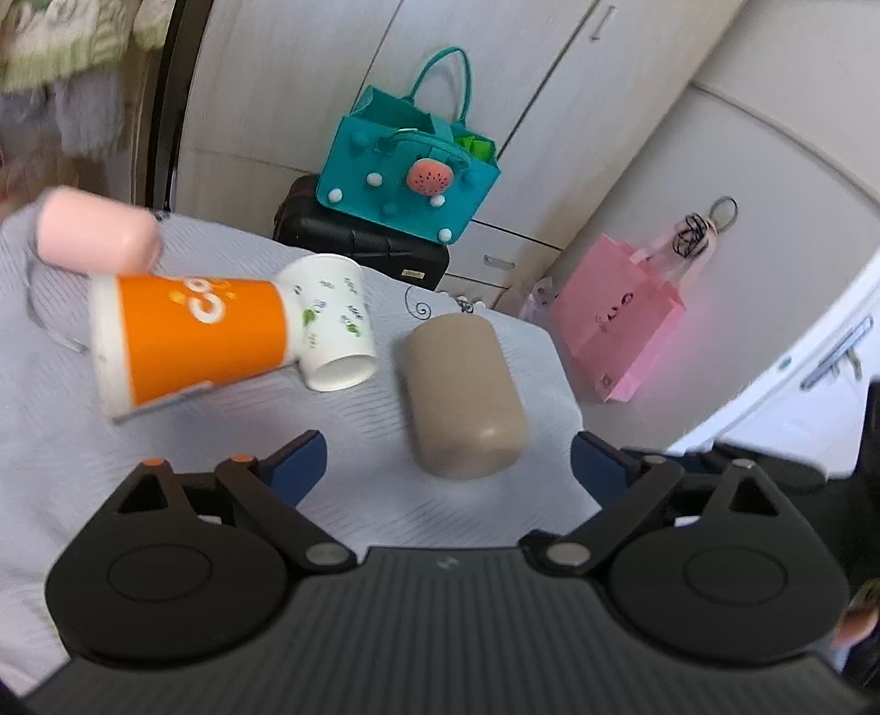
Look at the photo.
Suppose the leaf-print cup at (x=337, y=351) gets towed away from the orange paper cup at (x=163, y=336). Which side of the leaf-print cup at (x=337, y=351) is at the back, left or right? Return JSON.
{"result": "left"}
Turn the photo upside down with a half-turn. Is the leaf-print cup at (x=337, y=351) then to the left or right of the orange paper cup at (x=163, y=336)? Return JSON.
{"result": "left"}
